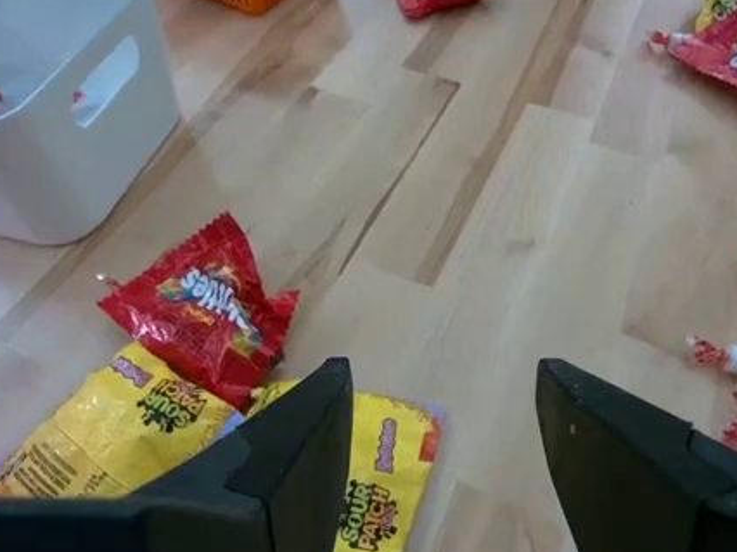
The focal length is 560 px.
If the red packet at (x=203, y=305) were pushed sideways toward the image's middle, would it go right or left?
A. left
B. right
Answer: B.
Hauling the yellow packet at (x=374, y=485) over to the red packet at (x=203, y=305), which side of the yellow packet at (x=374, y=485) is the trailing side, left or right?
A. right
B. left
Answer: A.
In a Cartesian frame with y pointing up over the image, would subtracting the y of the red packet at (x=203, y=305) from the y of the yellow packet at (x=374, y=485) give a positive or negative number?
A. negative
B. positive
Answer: A.
